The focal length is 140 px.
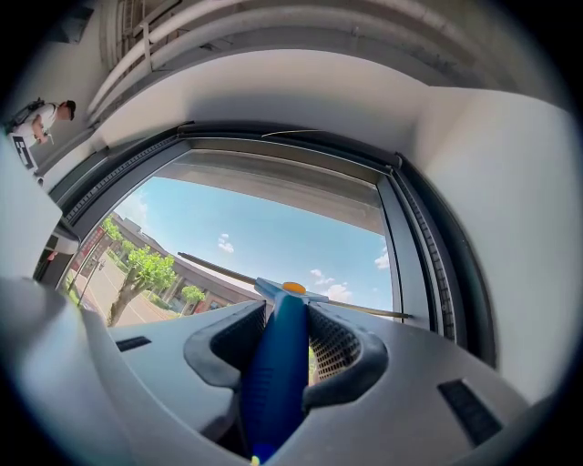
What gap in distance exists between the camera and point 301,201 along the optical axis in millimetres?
424

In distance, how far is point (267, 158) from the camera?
1.463 ft

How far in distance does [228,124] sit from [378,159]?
481 millimetres

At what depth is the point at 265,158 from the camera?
448mm

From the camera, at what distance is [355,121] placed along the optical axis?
33.7cm

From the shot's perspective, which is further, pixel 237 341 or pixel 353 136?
pixel 353 136

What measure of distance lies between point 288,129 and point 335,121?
165 mm

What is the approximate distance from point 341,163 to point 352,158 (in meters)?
0.051

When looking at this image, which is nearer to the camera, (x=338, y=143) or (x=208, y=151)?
(x=338, y=143)

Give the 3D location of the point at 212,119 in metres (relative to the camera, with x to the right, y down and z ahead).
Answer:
(-0.321, -0.481, 0.437)

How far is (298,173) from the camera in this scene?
1.478ft

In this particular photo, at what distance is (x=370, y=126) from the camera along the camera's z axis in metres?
0.331

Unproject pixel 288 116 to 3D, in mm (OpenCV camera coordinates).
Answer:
(0, -396, 385)

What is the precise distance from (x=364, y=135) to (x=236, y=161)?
473 millimetres

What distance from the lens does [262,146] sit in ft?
1.306

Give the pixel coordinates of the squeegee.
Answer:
(273, 374)

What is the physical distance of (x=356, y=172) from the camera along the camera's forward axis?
0.376m

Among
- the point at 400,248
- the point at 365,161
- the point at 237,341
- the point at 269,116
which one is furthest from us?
the point at 269,116
